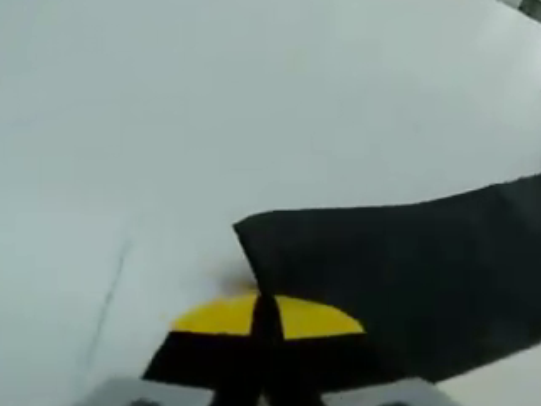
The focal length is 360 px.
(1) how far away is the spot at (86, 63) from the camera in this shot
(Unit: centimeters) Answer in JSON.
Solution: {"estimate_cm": 22.7}
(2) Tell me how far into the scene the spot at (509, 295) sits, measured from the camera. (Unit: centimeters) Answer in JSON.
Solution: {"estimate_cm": 15.4}
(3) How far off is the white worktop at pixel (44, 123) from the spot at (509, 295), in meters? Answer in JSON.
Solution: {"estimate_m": 0.287}
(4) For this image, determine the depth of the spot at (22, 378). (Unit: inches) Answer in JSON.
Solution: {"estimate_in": 4.2}
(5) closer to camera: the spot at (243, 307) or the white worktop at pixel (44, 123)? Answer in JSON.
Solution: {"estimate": "spot at (243, 307)"}
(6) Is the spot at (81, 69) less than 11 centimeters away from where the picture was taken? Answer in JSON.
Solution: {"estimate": false}
